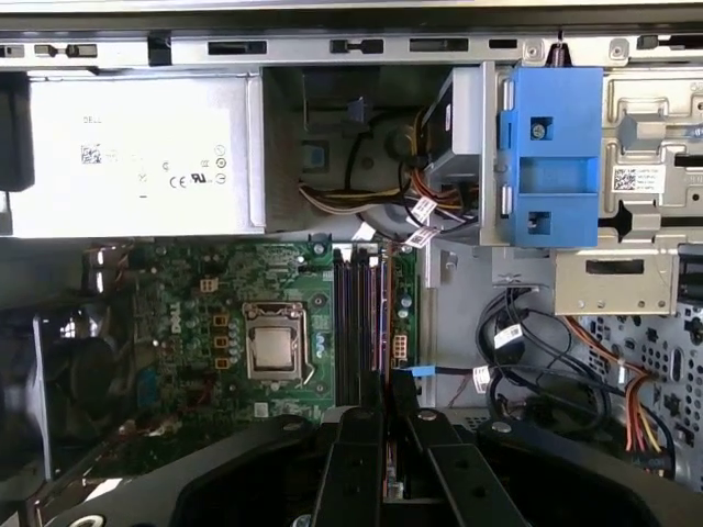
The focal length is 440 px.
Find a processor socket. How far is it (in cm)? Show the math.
Pixel: (277, 340)
Edge pixels: (273, 301), (276, 380)
Size in pixels = √((276 − 273)² + (380 − 301)²) = 79 px
True size ≈ 6.7 cm
Distance = focal length × true size / size in pixels = 440 × 6.7 / 79 = 37.3 cm
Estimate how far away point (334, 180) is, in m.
0.36
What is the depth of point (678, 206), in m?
0.21
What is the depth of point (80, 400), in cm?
25.9
